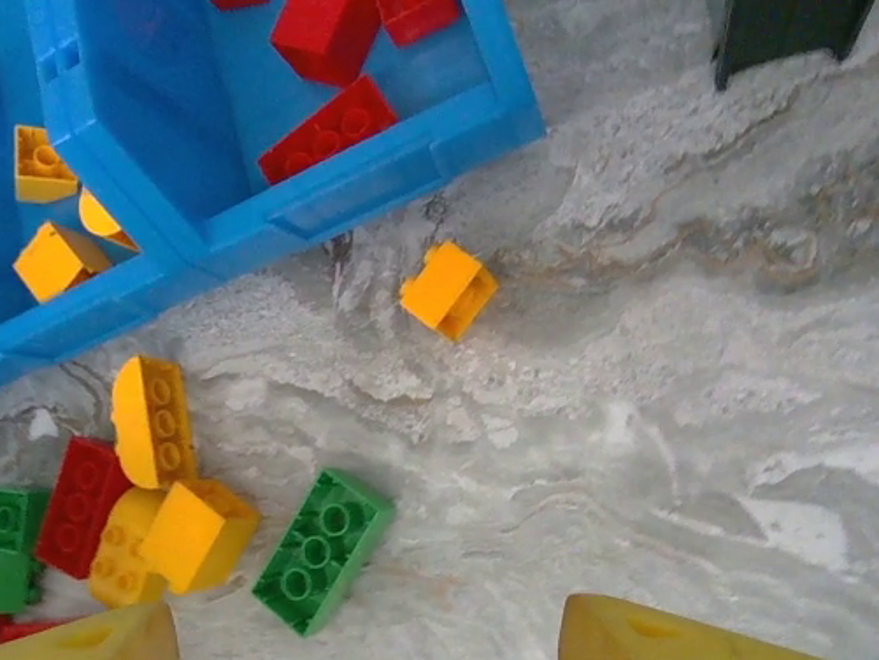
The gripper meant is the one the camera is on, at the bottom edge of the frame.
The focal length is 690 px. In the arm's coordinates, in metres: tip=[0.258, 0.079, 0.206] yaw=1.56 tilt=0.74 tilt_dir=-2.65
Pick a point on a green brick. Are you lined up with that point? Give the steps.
Green brick: at (320, 550)
Going straight down, the gripper lands at: (567, 547)
Error right in the picture ≈ -0.100 m
Error up in the picture ≈ -0.001 m
Picture right, in the arm's axes = (cos(yaw), sin(yaw)) = (cos(1.56), sin(1.56)) = (0.011, 1.000)
Picture up, in the arm's axes = (-sin(yaw), cos(yaw)) = (-1.000, 0.011)
Move = error right × picture right + error up × picture up = -0.100 × (0.011, 1.000) + (-0.001) × (-1.000, 0.011) = (0.000, -0.100) m
Goal = tip + move = (0.258, 0.079) + (0.000, -0.100) = (0.258, -0.021) m
Length of the move = √(0.000² + (-0.100)²) = 0.100 m
Lined up (within 0.02 m)? 0.100 ≥ 0.02, so no
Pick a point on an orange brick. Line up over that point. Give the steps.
Orange brick: at (446, 288)
Going straight down, the gripper lands at: (567, 547)
Error right in the picture ≈ -0.034 m
Error up in the picture ≈ 0.100 m
Picture right, in the arm's axes = (cos(yaw), sin(yaw)) = (cos(1.56), sin(1.56)) = (0.011, 1.000)
Picture up, in the arm's axes = (-sin(yaw), cos(yaw)) = (-1.000, 0.011)
Move = error right × picture right + error up × picture up = -0.034 × (0.011, 1.000) + 0.100 × (-1.000, 0.011) = (-0.100, -0.033) m
Goal = tip + move = (0.258, 0.079) + (-0.100, -0.033) = (0.158, 0.046) m
Length of the move = √((-0.100)² + (-0.033)²) = 0.105 m
Already lined up (within 0.02 m)? 0.105 ≥ 0.02, so no
